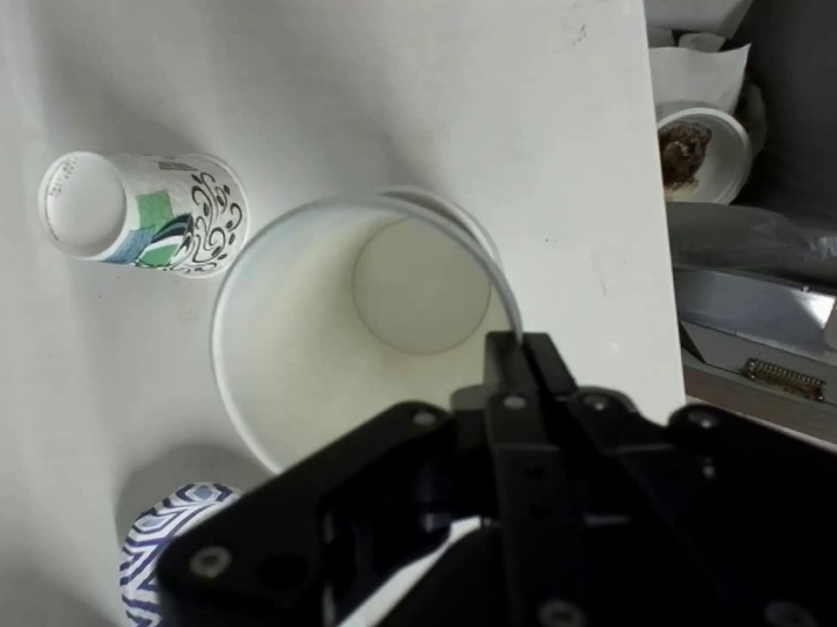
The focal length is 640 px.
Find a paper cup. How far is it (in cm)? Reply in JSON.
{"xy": [137, 210], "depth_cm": 35.3}
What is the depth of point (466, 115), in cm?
41.1
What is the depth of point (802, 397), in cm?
45.0
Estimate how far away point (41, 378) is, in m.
0.51
